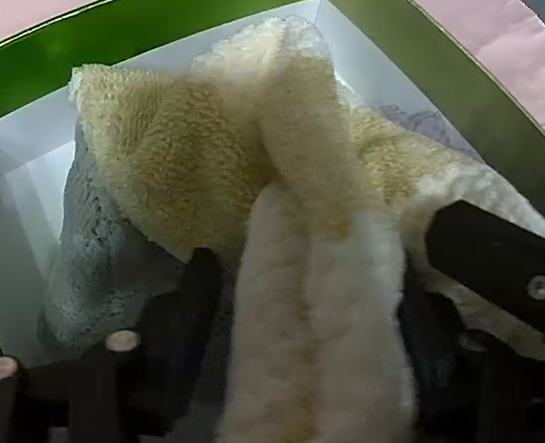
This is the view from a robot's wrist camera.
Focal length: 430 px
How far is pixel (9,169) from where the picture was taken?
(A) 16.4 centimeters (B) 9.5 centimeters
Answer:
(A) 16.4 centimeters
Guess how far pixel (523,55) is from the lens.
(A) 28.1 centimeters (B) 17.1 centimeters (C) 10.4 centimeters
Answer:
(A) 28.1 centimeters
Of the two, pixel (534,187) and pixel (266,396), which one is farther back?
(A) pixel (266,396) (B) pixel (534,187)
Answer:
(B) pixel (534,187)
If I'm looking through this camera, how far away is pixel (386,278)?
(A) 8.6 centimeters (B) 17.3 centimeters (C) 12.2 centimeters
Answer:
(A) 8.6 centimeters
Could you estimate how far pixel (12,261) is from the camera?
(A) 33.5 centimeters (B) 15.8 centimeters
Answer:
(B) 15.8 centimeters
How far away does pixel (266,227) sit from the point where this was shot?
(A) 14.4 centimeters (B) 6.6 centimeters (C) 9.8 centimeters
Answer:
(C) 9.8 centimeters
Pixel (266,396) to pixel (266,227), how far?
(A) 3.8 centimeters (B) 2.6 centimeters
Answer:
(A) 3.8 centimeters
